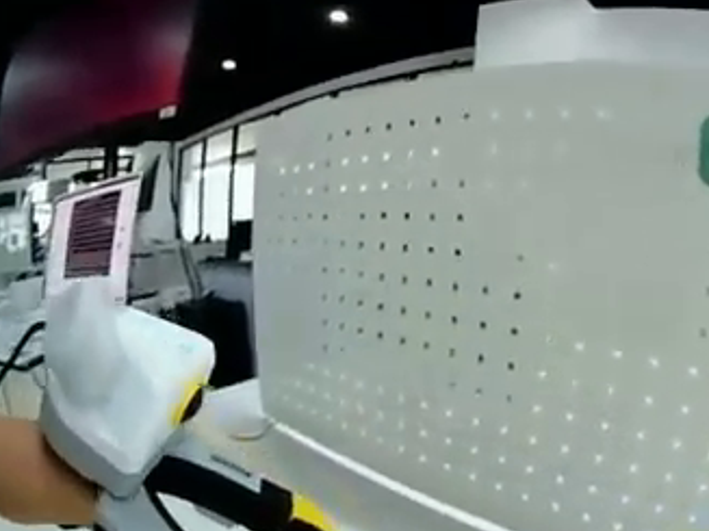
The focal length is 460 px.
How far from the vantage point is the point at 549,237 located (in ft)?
0.923

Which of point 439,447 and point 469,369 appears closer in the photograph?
point 469,369

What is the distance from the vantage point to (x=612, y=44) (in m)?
2.299

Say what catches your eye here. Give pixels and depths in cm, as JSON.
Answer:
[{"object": "pegboard", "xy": [653, 330], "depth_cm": 23.1}]

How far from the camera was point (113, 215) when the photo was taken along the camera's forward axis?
2.581 ft

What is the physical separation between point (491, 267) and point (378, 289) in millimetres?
113

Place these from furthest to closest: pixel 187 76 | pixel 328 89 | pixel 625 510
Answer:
pixel 328 89, pixel 187 76, pixel 625 510

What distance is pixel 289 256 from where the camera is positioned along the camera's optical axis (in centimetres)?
49.4

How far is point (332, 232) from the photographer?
43.9 cm

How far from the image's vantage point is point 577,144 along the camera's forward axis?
0.264 meters

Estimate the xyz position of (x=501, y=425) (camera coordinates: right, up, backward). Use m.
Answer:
(0.108, -0.120, -0.314)

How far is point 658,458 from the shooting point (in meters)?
0.225

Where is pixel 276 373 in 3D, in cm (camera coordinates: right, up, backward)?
(-9.6, -12.3, -53.3)

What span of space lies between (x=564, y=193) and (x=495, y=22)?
297.0 centimetres

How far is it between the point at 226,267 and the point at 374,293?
257.7 cm

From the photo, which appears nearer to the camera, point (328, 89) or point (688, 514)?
point (688, 514)

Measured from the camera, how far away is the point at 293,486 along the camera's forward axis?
418 mm

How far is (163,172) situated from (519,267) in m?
6.123
